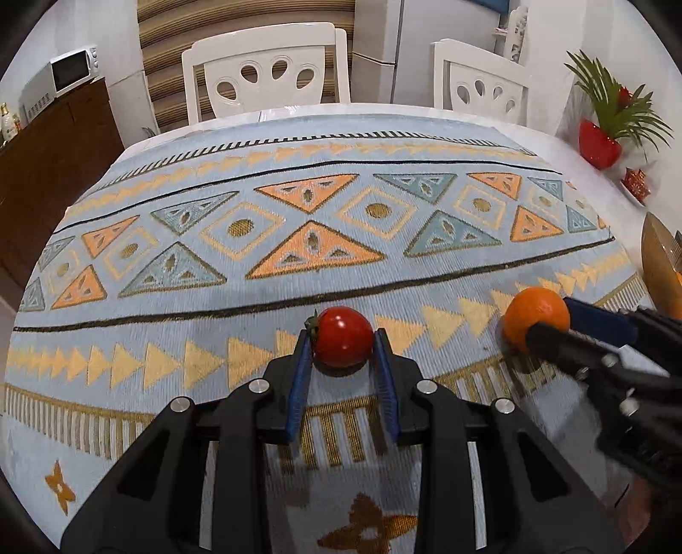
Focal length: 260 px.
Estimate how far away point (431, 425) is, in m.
0.062
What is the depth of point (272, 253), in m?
0.162
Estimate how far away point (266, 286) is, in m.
0.149
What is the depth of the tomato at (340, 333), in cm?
11.6
